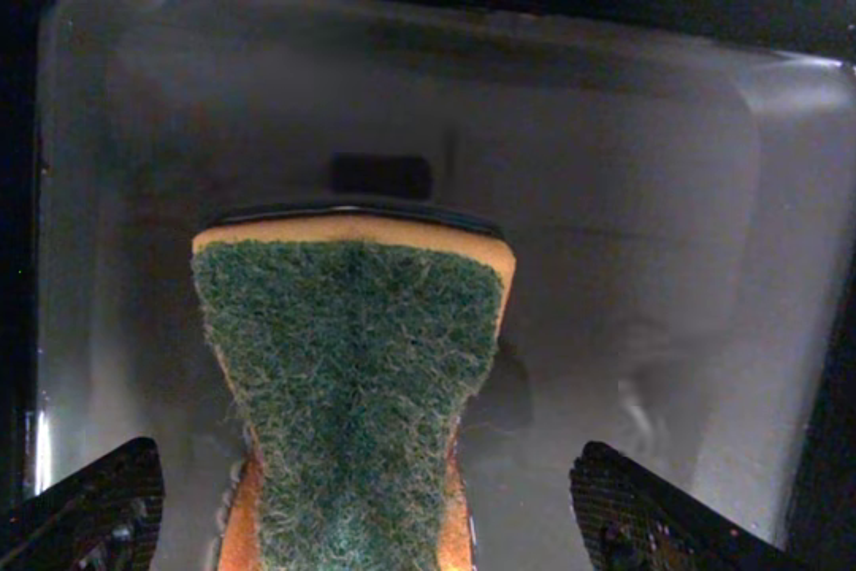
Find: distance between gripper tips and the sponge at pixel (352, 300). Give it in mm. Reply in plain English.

About 34 millimeters.

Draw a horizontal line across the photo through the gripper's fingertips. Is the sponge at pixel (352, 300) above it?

Yes.

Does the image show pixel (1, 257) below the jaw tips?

No.

